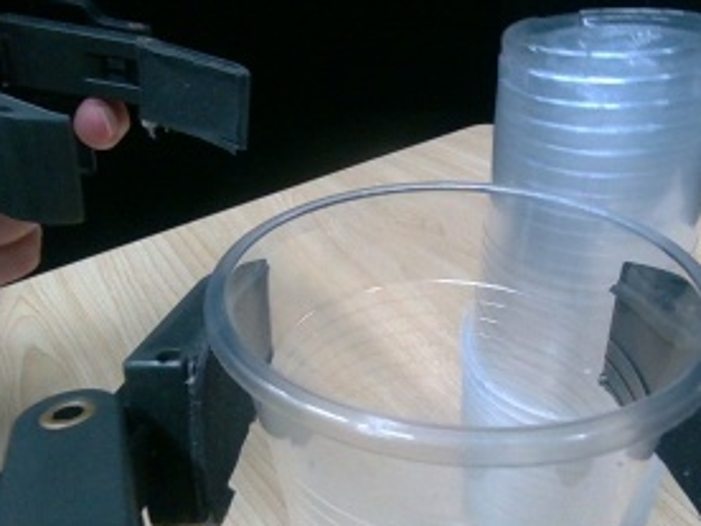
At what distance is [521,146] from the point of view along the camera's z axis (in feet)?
0.429

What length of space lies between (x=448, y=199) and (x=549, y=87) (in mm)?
44

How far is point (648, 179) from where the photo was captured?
0.385ft

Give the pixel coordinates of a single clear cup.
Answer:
[471,402]

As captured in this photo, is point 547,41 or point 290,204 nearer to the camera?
point 547,41

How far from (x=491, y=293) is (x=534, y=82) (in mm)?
54

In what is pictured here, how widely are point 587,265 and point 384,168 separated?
455 mm

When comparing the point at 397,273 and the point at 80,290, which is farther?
the point at 80,290

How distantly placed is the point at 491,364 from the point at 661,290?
35 millimetres

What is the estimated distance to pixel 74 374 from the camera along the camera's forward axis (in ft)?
1.082

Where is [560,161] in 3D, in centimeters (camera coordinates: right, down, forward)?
(4.8, -2.3, 12.3)

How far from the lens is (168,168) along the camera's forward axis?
0.696 metres

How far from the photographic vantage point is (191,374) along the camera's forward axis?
0.200 ft

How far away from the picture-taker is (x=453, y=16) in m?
1.136

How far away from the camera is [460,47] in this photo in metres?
1.179

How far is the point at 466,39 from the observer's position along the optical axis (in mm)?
1180

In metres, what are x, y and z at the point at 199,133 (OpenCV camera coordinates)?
(-0.047, -0.040, 0.176)

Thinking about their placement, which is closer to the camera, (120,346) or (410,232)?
(410,232)
